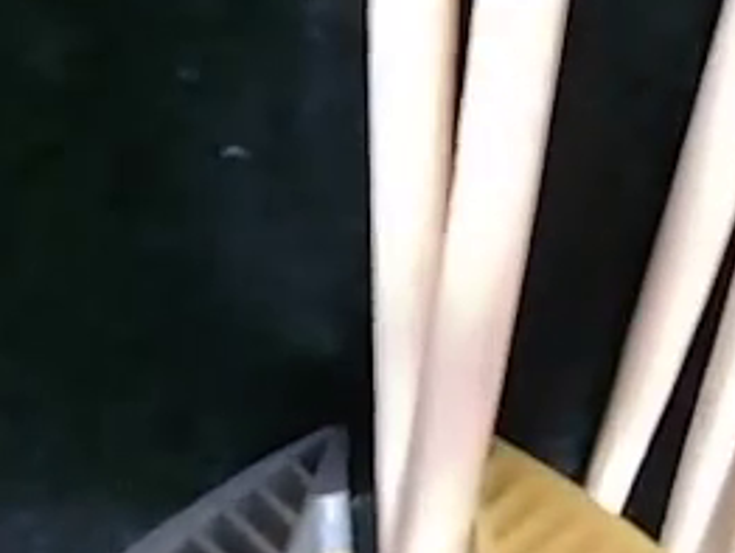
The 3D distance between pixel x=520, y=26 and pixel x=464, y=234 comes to 0.019 m.
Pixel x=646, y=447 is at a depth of 0.135 m.
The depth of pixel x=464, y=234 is 0.108 m.
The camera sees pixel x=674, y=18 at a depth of 0.107 m.
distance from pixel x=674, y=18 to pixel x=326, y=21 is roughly 0.030 m
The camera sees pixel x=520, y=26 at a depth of 0.099 m.
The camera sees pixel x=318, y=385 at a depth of 0.122 m.
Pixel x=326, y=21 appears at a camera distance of 0.103 m.
